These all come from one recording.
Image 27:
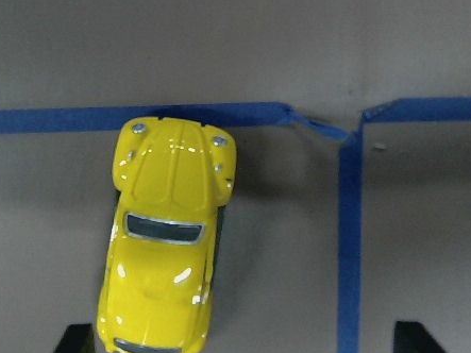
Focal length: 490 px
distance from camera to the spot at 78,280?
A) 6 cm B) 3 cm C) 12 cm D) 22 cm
D
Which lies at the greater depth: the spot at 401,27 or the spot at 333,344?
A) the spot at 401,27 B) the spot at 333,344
B
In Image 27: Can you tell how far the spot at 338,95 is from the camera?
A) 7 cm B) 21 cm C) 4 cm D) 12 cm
B
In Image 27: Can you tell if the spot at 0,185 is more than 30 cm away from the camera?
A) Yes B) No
B
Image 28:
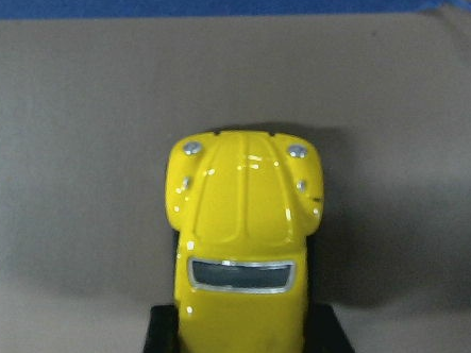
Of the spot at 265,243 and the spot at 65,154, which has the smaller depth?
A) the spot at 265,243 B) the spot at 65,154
A
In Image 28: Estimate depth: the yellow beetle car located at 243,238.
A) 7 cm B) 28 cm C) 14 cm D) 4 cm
C
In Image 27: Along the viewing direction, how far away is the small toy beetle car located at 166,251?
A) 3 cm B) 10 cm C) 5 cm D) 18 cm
D
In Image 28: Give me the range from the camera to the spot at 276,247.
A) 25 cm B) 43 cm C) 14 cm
C
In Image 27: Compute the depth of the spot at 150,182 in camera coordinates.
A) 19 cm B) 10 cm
A
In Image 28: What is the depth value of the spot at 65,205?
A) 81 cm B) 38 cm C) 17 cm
C
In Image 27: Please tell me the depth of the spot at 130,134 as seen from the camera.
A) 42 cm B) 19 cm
B
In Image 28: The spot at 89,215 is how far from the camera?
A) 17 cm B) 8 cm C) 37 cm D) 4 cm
A
